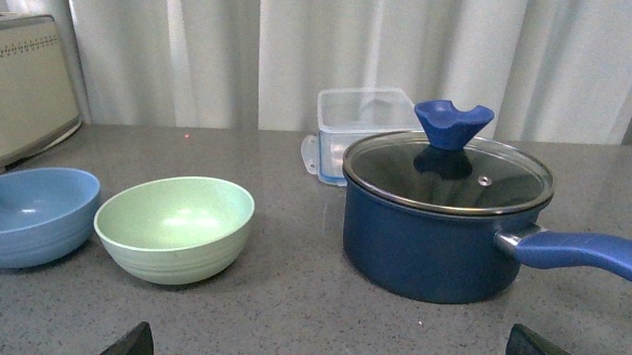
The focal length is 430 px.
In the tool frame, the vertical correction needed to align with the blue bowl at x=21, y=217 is 12.7 centimetres down.
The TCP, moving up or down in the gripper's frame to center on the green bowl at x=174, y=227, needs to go 13.1 centimetres down.
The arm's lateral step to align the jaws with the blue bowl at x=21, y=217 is 27.5 centimetres left.
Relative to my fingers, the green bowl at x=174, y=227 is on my left.
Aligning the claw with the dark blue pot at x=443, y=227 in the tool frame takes 10.0 centimetres right and 7.4 centimetres down.
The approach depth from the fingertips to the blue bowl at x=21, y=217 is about 30.5 centimetres.
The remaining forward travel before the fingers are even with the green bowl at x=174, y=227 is 29.0 centimetres.
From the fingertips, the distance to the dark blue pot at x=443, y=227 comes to 22.5 centimetres.
